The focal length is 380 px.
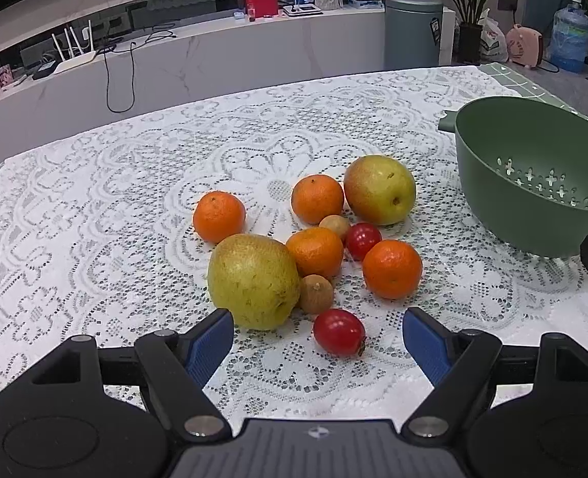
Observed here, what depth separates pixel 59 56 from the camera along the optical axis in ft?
4.594

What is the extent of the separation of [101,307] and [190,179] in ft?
0.605

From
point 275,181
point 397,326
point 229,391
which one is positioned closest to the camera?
point 229,391

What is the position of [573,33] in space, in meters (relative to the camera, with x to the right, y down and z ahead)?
(1.679, -1.242, 1.595)

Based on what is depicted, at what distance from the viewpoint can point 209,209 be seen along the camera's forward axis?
32.3 cm

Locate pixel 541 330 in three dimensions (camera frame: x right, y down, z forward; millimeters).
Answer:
(187, 72, 240)

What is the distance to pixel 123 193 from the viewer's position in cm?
41.6

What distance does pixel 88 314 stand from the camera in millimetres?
292

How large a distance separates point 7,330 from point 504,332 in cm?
43.3

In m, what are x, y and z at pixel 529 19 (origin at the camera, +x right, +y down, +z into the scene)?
(1.541, -1.448, 1.854)

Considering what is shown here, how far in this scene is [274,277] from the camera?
0.242 metres

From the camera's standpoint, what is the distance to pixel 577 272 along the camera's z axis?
275 millimetres

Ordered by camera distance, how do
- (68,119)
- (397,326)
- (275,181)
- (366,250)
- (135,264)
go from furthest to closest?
(68,119), (275,181), (135,264), (366,250), (397,326)

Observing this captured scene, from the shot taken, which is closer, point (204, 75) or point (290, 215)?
point (290, 215)

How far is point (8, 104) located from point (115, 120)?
1.831 feet

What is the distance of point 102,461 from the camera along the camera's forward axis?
4.9 cm

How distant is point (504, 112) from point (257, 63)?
137.9 cm

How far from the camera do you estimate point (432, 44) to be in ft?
4.558

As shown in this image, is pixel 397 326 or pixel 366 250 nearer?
pixel 397 326

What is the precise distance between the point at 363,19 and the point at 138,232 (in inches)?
60.72

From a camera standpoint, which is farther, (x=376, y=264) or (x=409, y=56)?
(x=409, y=56)

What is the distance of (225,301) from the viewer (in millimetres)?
245

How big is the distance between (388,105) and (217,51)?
3.899ft
